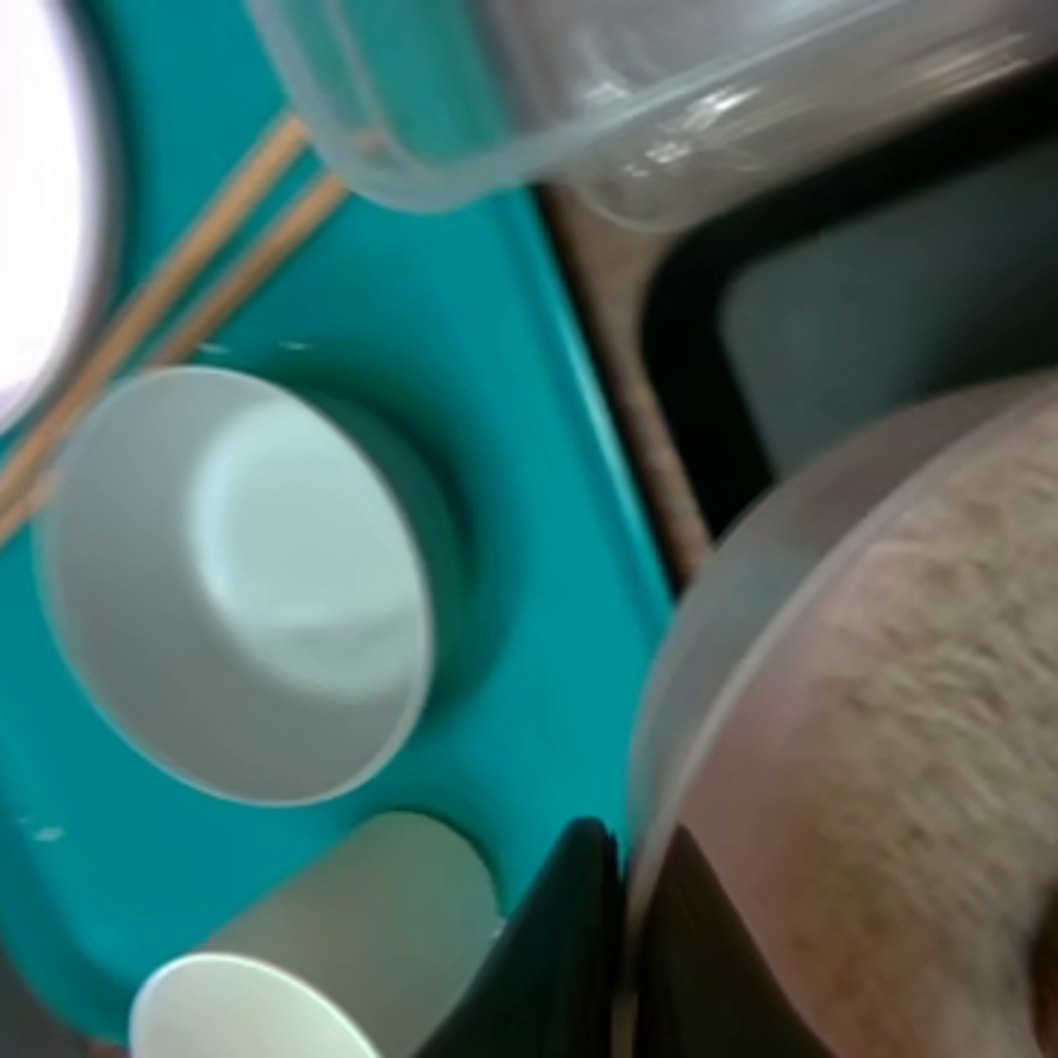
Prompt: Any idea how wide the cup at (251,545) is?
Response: 117 millimetres

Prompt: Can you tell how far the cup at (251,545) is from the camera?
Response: 293 millimetres

